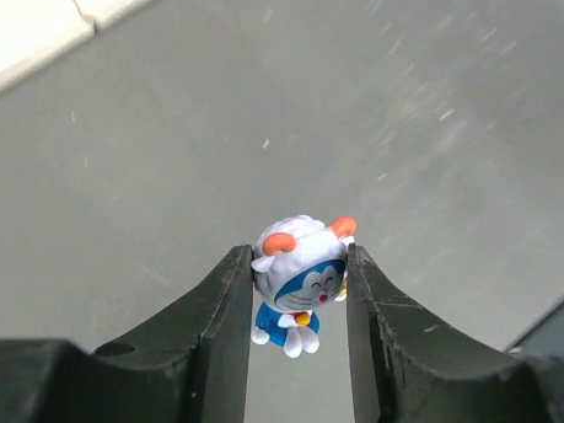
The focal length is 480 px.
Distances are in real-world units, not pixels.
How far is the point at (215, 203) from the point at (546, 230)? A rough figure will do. 0.20 meters
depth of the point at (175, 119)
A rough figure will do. 0.29 meters
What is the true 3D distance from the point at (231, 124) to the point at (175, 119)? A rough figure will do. 0.03 meters
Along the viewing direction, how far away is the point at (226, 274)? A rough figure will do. 0.12 meters
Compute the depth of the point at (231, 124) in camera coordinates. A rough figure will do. 0.29 meters
